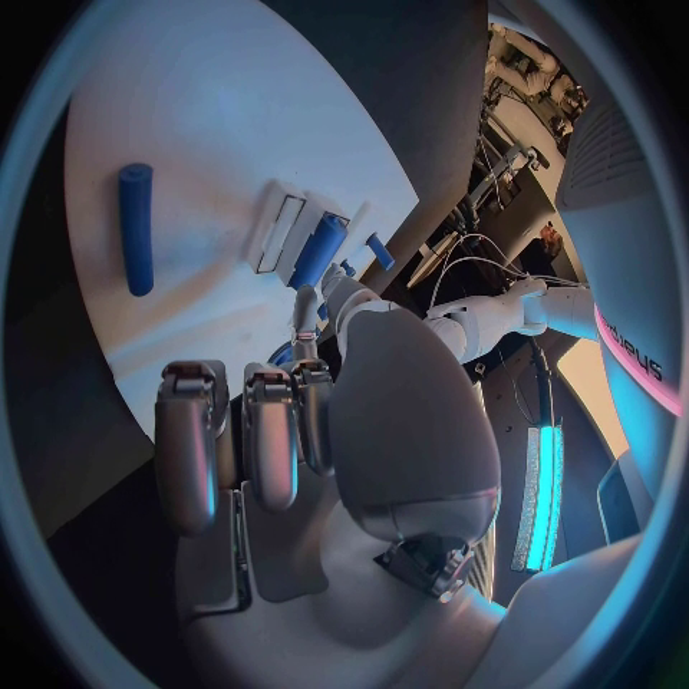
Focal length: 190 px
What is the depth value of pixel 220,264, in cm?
11.2 cm

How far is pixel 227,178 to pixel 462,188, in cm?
62.3 cm

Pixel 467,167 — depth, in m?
0.311 m

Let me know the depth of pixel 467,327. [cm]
33.8 cm

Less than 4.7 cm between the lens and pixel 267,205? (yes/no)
No

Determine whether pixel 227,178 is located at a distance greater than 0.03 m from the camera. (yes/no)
Yes

